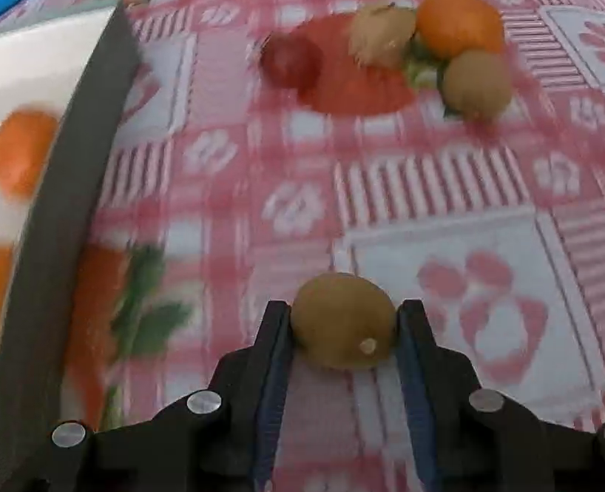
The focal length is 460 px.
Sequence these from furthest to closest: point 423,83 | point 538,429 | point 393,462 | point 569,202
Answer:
point 423,83 → point 569,202 → point 393,462 → point 538,429

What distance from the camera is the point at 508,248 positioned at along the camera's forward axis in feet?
0.444

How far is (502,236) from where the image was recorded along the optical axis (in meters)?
0.138

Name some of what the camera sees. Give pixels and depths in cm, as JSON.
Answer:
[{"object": "kiwi", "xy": [345, 321], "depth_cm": 10.8}]

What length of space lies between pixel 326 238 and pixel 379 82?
0.247ft

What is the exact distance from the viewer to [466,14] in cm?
15.2

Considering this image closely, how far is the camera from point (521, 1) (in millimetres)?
201

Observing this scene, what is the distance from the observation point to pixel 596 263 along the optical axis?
128mm

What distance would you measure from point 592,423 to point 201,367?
0.378 feet

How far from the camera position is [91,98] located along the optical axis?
0.151m

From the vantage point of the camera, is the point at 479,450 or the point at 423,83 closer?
the point at 479,450

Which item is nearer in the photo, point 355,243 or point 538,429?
point 538,429

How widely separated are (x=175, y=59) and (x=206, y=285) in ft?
0.383

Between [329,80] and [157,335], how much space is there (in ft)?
0.391

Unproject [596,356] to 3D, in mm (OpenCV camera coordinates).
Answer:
(88, 36, 114)

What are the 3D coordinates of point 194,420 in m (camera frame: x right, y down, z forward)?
(-0.019, 0.031, 0.075)

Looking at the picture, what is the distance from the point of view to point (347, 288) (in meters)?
0.111

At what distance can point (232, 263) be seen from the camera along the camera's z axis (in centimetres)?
14.3
